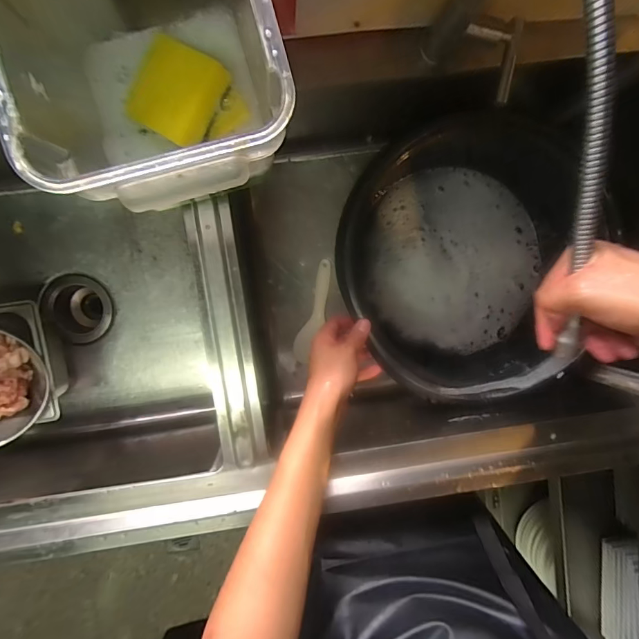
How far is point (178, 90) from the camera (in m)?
0.35
